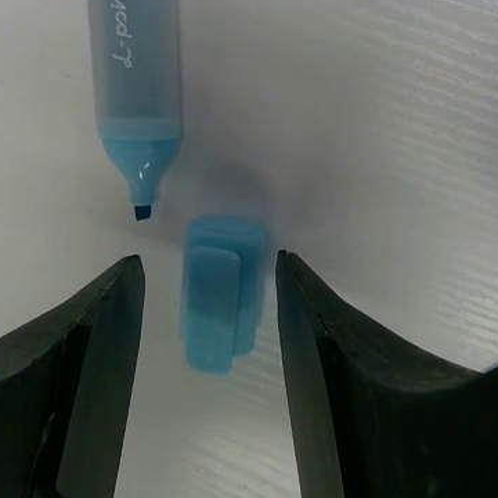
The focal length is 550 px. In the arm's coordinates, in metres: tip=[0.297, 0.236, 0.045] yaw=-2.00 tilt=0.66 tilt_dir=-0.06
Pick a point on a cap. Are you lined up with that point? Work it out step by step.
Cap: at (223, 259)
Spot straight below the gripper: (212, 261)
Offset right in the picture ≈ 0.003 m
Offset up in the picture ≈ 0.001 m
Picture right, in the arm's axes = (cos(yaw), sin(yaw)) = (cos(-2.00), sin(-2.00)) = (-0.416, -0.909)
Picture up, in the arm's axes = (-sin(yaw), cos(yaw)) = (0.909, -0.416)
Move = offset right × picture right + offset up × picture up = 0.003 × (-0.416, -0.909) + 0.001 × (0.909, -0.416) = (0.000, -0.003) m
Goal = tip + move = (0.297, 0.236) + (0.000, -0.003) = (0.297, 0.233) m
Distance to move = √(0.000² + (-0.003)²) = 0.003 m
Lined up (within 0.02 m)? 0.003 < 0.02, so yes
